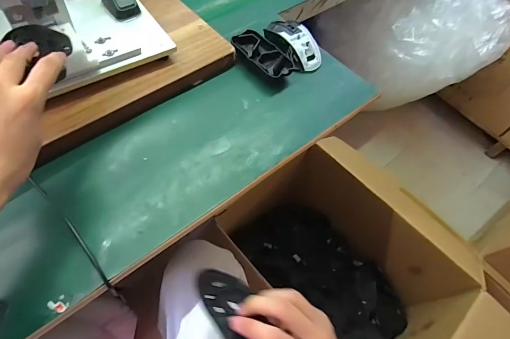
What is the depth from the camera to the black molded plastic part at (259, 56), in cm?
53.1
